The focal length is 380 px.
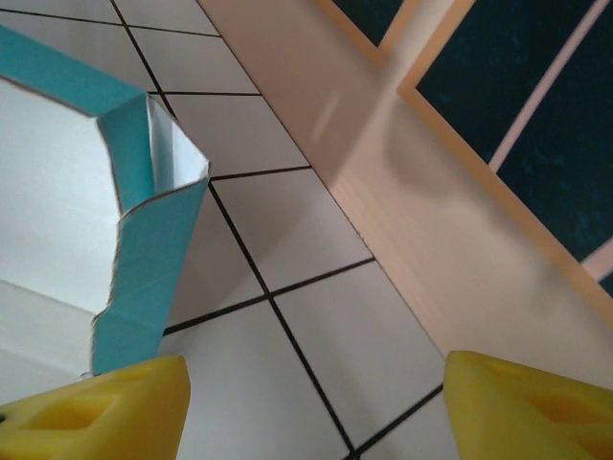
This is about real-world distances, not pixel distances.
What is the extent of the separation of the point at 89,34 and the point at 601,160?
1.253 ft

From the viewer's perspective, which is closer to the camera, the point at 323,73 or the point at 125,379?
the point at 125,379

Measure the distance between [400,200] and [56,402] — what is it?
23.3cm

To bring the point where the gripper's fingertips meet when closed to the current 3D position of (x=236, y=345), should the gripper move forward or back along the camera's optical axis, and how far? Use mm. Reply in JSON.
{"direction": "forward", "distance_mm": 117}

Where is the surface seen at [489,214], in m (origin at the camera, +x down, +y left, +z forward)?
(-0.011, -0.107, 0.218)

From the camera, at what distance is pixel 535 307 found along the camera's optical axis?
0.208 metres

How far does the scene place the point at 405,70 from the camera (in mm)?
244

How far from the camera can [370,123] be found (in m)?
0.275

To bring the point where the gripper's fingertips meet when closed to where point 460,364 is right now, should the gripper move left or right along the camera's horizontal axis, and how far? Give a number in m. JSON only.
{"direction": "right", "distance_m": 0.032}

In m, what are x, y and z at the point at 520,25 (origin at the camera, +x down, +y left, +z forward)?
(-0.105, -0.108, 0.188)

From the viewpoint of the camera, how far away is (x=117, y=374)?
0.081 meters

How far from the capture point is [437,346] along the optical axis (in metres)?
0.265

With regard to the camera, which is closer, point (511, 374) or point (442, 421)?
point (511, 374)

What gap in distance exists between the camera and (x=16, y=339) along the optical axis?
17.0 cm

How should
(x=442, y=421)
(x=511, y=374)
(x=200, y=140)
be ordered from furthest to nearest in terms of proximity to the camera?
(x=200, y=140), (x=442, y=421), (x=511, y=374)

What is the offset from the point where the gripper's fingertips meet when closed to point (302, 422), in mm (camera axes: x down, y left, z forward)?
(65, 4, 106)

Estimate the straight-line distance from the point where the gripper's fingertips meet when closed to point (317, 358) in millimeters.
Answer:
137

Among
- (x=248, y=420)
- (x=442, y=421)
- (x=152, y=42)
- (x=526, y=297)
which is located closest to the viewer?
(x=248, y=420)

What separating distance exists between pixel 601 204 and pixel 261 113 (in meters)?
0.271

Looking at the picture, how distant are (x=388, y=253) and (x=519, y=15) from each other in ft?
0.535

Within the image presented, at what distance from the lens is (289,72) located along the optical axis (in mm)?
334

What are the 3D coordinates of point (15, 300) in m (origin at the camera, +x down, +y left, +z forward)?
(0.032, 0.139, 0.179)

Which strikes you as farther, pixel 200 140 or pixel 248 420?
pixel 200 140

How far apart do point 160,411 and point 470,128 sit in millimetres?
212

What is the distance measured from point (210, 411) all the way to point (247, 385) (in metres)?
0.023

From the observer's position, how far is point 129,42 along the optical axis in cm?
33.9

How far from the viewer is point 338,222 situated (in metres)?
0.304
